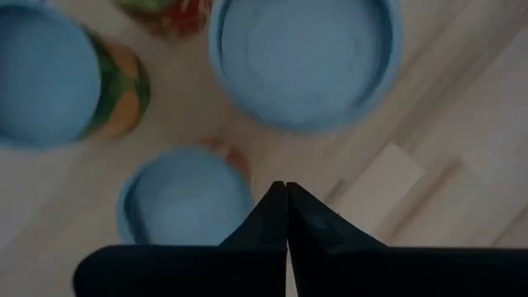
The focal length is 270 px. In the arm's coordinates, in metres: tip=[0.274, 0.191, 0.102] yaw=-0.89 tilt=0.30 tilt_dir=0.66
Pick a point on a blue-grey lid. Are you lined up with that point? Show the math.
Blue-grey lid: pixel (305, 53)
Where the gripper would land: (281, 174)
Gap right in the image ~ 0.004 m
Gap up in the image ~ 0.054 m
Image right, in the arm's axes = (cos(yaw), sin(yaw)) = (cos(-0.89), sin(-0.89)) = (0.629, -0.777)
Image up, in the arm's axes = (-sin(yaw), cos(yaw)) = (0.777, 0.629)
Move = gap right * image right + gap up * image up = 0.004 * (0.629, -0.777) + 0.054 * (0.777, 0.629) = (0.044, 0.031) m
Goal = tip + move = (0.274, 0.191) + (0.044, 0.031) = (0.318, 0.222) m
Distance to move = sqrt(0.044**2 + 0.031**2) = 0.054 m
Lined up (within 0.02 m)? 0.054 >= 0.02, so no
